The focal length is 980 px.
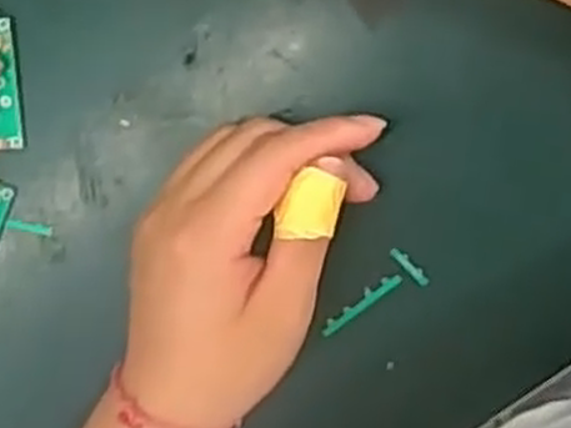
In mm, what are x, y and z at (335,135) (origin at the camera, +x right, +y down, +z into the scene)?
(17, -26, 330)

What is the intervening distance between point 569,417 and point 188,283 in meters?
0.25

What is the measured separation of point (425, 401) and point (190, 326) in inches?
4.57

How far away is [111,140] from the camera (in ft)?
1.26

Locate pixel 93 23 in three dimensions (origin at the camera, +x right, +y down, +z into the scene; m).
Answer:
(-0.071, -0.072, 0.377)

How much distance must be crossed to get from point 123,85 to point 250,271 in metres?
0.10

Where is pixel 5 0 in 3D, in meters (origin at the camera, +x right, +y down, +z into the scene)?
(-0.103, -0.079, 0.378)

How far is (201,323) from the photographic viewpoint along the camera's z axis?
32.5 cm

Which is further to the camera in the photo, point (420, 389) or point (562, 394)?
point (562, 394)

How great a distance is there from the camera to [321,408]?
1.298 feet

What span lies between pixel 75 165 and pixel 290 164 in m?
0.10

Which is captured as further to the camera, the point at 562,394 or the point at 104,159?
the point at 562,394

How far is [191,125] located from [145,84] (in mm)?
23

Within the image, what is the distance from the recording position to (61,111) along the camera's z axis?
38.5 cm

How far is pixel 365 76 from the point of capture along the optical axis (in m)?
0.37

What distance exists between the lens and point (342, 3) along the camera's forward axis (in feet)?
1.19

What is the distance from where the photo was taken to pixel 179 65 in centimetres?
37.8

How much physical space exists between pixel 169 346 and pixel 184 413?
0.03 meters

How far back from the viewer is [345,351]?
0.39m

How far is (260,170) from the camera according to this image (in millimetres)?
325

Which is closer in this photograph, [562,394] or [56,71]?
[56,71]
